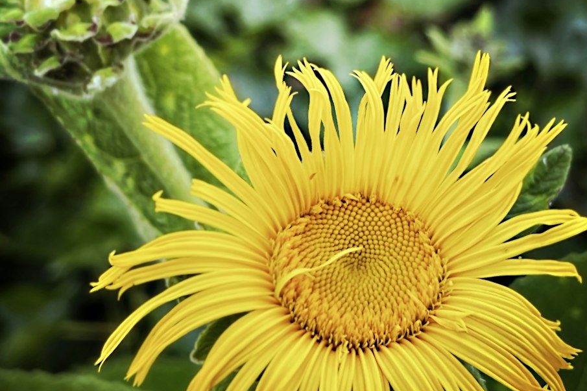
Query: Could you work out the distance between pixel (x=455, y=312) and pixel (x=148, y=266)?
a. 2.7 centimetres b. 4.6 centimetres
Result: b.
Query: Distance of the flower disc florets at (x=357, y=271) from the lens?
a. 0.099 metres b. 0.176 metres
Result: b.
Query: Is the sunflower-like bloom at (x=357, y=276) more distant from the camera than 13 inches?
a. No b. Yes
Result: a.
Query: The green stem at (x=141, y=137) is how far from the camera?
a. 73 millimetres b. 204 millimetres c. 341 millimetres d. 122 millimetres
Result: b.
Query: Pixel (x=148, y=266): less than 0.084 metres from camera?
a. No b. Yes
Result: a.
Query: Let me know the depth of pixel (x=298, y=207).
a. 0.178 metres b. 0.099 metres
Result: a.
